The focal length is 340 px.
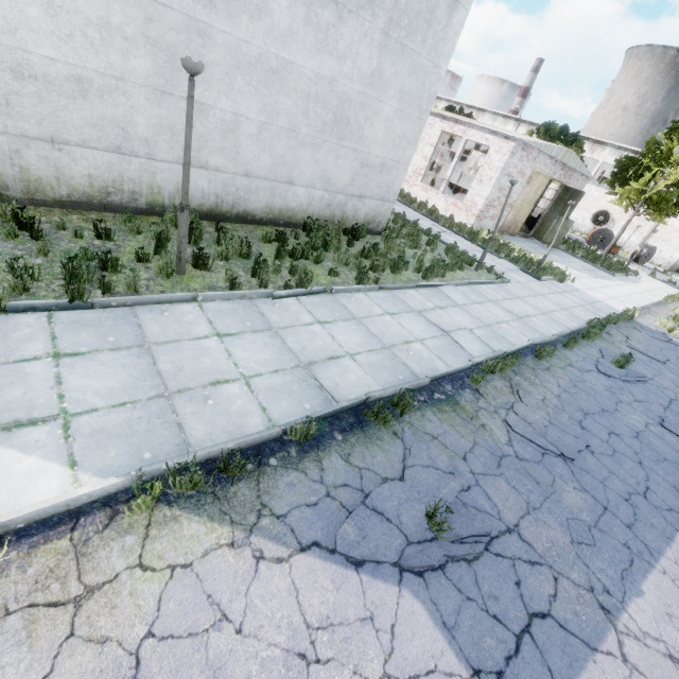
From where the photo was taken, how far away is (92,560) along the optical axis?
2.71m

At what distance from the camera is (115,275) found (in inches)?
230

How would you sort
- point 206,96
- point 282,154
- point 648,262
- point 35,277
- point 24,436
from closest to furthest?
point 24,436 → point 35,277 → point 206,96 → point 282,154 → point 648,262

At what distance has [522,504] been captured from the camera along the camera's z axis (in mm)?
4543

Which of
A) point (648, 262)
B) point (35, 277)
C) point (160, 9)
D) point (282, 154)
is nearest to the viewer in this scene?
point (35, 277)

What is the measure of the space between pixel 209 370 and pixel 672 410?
35.8 ft

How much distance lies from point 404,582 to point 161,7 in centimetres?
971

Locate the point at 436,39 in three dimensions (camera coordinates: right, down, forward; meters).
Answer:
(2.74, -8.47, 9.59)

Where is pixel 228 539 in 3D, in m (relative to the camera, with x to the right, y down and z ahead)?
(-1.02, 1.84, 3.12)

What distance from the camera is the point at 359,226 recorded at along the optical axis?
11477mm

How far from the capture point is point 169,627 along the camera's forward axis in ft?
8.31

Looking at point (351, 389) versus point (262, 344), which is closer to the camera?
point (351, 389)

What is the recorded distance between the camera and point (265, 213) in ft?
32.3

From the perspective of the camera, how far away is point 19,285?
4.64 metres

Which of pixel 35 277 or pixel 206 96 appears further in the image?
pixel 206 96

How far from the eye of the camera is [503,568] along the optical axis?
3732mm

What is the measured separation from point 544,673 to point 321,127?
1099cm

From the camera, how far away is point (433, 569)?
3.49 metres

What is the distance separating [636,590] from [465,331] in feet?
17.5

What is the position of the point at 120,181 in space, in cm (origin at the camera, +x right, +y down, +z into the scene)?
(-479, -344, 742)

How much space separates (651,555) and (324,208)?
10.6 m

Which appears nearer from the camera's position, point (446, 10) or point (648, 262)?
point (446, 10)

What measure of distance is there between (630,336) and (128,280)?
15660 mm
